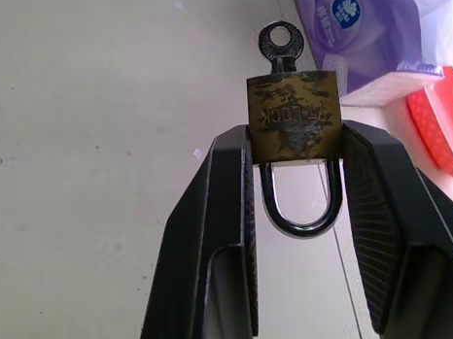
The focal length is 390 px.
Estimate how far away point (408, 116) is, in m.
0.419
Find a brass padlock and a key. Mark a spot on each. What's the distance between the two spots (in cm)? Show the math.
Brass padlock: pixel (294, 118), depth ≈ 9.7 cm
Key: pixel (279, 46), depth ≈ 11.0 cm
Difference across the image ≈ 2.1 cm
Depth difference = 11.0 - 9.7 = 1.3 cm
Total distance = √(difference across the image² + depth difference²) = √(2.1² + 1.3²) = 2.5 cm
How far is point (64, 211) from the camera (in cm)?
15.8
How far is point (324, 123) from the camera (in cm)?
9.6
